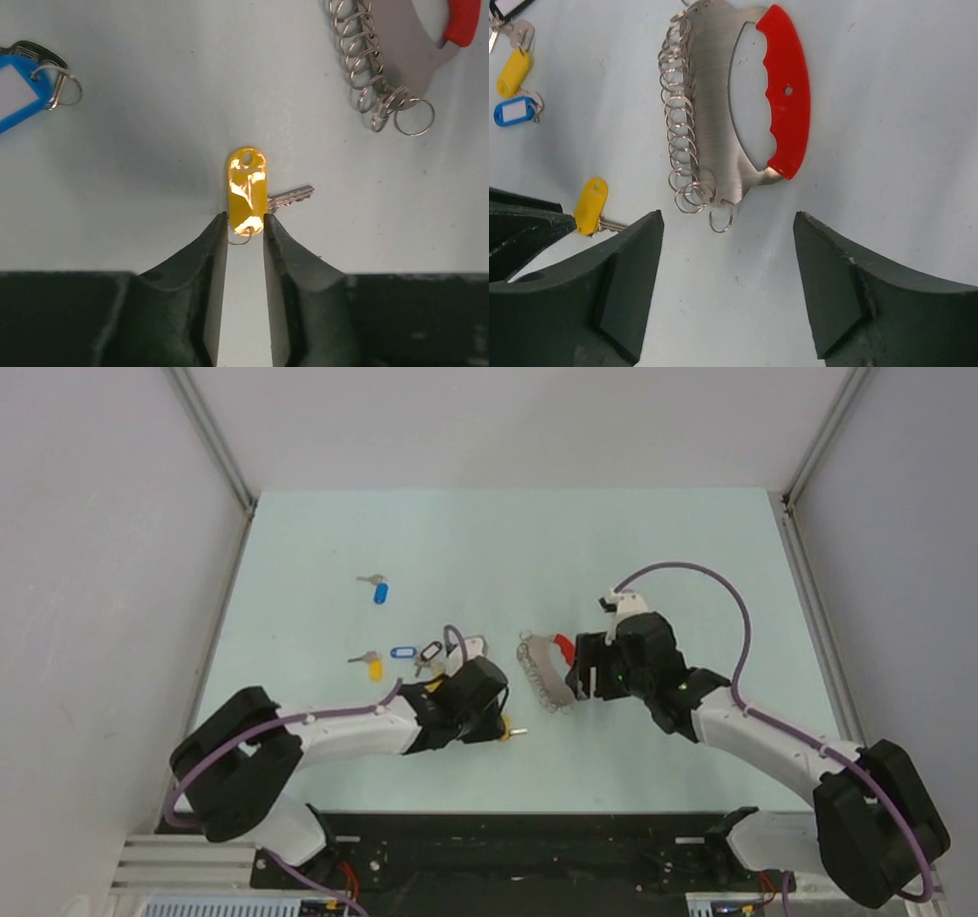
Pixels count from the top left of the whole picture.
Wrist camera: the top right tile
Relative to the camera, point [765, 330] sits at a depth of 226 millimeters.
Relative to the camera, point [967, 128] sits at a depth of 188 millimeters.
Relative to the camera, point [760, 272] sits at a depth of 225 millimeters.
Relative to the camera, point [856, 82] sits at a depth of 204 millimeters.
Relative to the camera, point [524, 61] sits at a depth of 271 millimeters.
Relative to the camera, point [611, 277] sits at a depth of 85 millimeters.
